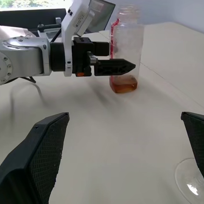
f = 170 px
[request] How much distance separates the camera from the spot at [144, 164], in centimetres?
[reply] Approximately 23.5 cm.
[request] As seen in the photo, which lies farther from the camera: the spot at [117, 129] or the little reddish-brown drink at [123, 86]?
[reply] the little reddish-brown drink at [123, 86]
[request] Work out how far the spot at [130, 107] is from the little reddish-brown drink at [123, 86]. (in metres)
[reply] Somewhere around 0.049 m.
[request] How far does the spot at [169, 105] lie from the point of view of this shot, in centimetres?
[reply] About 33.6 cm.
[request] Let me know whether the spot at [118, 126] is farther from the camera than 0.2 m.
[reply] yes
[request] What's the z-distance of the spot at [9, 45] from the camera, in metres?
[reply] It's roughly 0.247 m from the lens.
